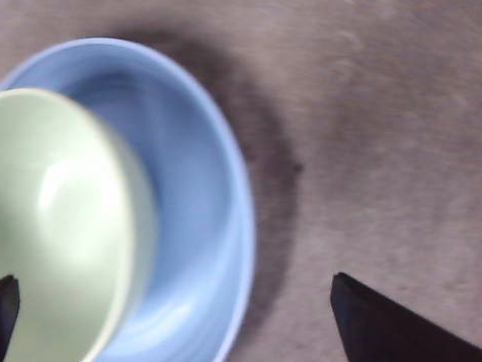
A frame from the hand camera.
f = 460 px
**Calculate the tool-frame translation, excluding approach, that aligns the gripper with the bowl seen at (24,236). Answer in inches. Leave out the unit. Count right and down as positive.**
(-3.6, 2.3)

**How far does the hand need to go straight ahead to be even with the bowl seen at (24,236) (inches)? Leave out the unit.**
5.5

